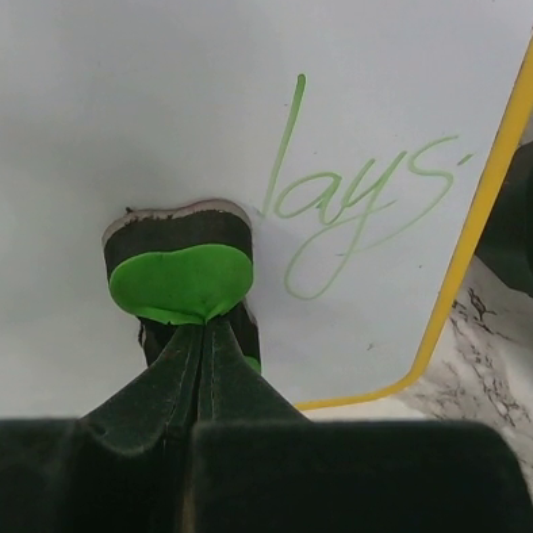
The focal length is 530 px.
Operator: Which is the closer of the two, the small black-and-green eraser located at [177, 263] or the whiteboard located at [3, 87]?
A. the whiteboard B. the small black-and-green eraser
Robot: A
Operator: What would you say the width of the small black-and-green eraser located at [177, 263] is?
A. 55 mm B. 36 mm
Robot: B
